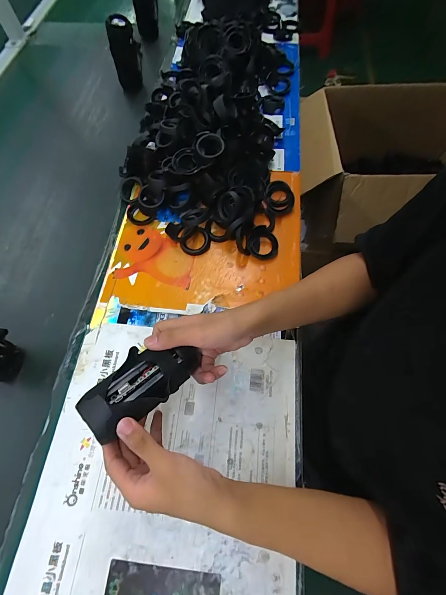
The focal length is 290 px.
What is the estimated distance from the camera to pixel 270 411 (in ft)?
1.487

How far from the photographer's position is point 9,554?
1.230 feet

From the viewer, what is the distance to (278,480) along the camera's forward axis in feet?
1.363

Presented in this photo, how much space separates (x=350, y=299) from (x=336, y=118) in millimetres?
748

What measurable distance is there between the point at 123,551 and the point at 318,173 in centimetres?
117.2

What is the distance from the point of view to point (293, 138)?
70.4cm

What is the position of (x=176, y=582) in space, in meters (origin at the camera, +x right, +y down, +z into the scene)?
(-0.060, 0.366, 0.367)

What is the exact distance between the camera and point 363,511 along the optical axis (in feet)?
1.147

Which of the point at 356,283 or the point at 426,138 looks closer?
the point at 356,283

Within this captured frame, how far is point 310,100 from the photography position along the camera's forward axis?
872 millimetres

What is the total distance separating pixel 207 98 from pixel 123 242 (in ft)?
1.210

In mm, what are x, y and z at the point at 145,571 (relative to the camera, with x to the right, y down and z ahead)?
(-101, 357, 373)

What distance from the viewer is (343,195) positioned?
76.9cm

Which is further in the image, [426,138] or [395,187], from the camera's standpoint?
[426,138]

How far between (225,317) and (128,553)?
0.339 meters

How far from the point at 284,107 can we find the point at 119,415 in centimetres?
81.8

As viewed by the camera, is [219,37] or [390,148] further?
[390,148]

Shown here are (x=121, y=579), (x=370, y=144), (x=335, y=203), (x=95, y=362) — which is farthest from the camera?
(x=370, y=144)

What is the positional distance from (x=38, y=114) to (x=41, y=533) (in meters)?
1.102

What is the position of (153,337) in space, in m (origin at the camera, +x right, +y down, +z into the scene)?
(-0.089, 0.051, 0.368)

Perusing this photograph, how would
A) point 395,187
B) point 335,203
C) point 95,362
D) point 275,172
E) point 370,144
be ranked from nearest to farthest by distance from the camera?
point 95,362
point 275,172
point 395,187
point 335,203
point 370,144

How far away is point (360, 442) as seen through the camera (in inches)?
14.69

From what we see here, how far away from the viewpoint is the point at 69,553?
0.383 metres
